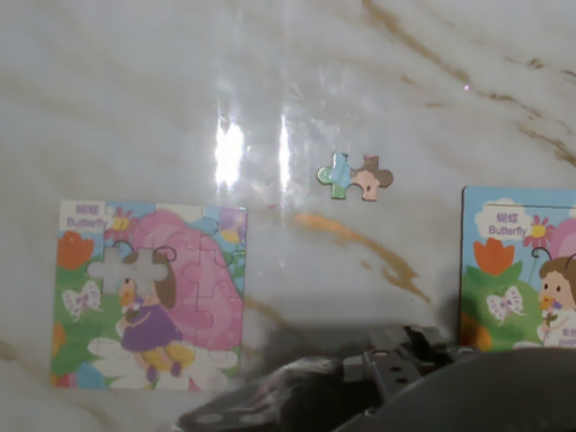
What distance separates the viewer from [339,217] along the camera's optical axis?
0.367 meters

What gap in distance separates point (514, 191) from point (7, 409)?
1.191ft

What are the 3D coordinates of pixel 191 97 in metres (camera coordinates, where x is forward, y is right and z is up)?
(0.368, -0.065, 0.079)

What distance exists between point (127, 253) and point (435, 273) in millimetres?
205

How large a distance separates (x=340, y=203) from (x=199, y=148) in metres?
0.101

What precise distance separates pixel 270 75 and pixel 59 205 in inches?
6.45

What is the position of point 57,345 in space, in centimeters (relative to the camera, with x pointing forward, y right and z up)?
(35.9, -14.9, -8.3)

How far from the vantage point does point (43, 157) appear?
0.365m

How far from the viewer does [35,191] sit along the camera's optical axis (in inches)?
14.30

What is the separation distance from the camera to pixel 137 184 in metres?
0.365

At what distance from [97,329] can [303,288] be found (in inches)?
5.34

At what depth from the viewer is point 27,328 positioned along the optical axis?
1.178 feet

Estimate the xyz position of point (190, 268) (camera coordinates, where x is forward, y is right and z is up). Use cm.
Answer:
(36.1, -6.4, -3.4)

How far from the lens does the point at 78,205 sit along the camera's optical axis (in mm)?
363

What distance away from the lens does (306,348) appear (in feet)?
1.189

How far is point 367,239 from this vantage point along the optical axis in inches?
14.42

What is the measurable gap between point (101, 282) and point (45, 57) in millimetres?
153

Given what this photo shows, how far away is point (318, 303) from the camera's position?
0.364m
